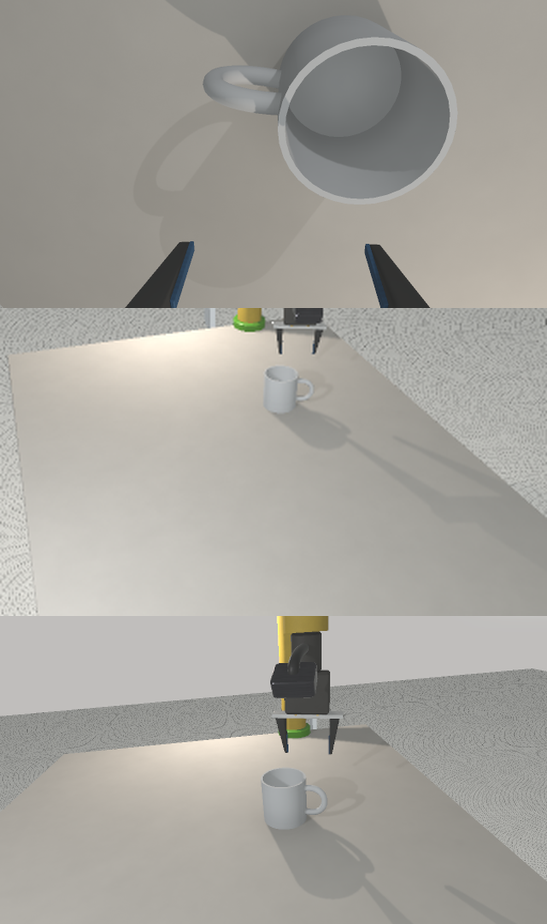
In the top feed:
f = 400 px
The distance between the lens and the mug at (351, 109) is 23.9 centimetres.
From the viewpoint of this photo, the point at (64, 238) is 28.7 centimetres away.
The segment joining the point at (264, 284) and the mug at (351, 109) has a length of 14.9 centimetres.
The point at (264, 284) appears at a camera distance of 30.2 centimetres.
From the viewpoint of this photo, the point at (288, 112) is 22.5 centimetres away.
From the look of it, the point at (93, 118) is 24.8 centimetres from the camera.
Between the point at (152, 57) and the point at (288, 112), the distance is 8.5 centimetres.
